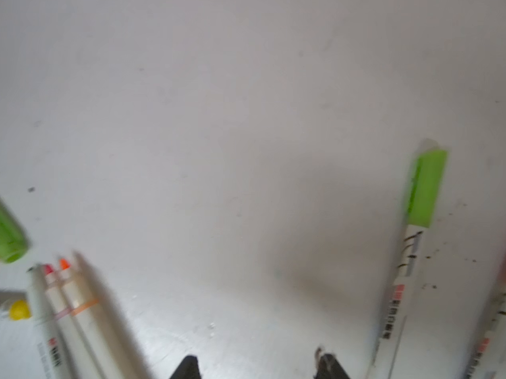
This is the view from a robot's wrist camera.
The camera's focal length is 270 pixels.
After mirroring the image horizontally, which of the two has the smaller x coordinate, the red-topped pen at pixel (x=503, y=317) or the green-topped pen at pixel (x=400, y=284)? Format: JSON

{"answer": "the red-topped pen"}

Turning the photo 90 degrees so its left edge becomes the bottom, would the red-topped pen at pixel (x=503, y=317) be below or above the gripper? Format: JSON

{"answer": "above"}

